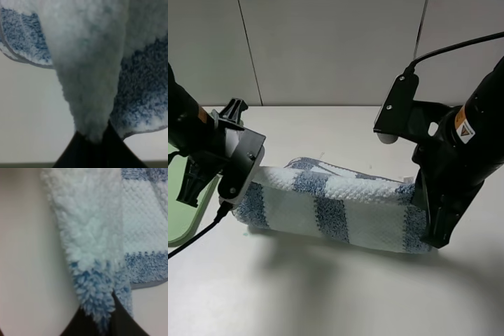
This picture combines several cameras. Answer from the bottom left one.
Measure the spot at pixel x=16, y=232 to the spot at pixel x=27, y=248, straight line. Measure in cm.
Looks like 2.2 cm.
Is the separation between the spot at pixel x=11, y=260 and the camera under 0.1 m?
No
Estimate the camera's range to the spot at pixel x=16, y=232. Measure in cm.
Somewhere near 25.1 cm.
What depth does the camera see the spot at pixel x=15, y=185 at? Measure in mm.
It's about 237 mm away.
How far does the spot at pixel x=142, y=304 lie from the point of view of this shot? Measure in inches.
Looks like 11.6 in.
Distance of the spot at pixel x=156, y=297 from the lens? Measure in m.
The camera is 0.297 m from the spot at pixel x=156, y=297.
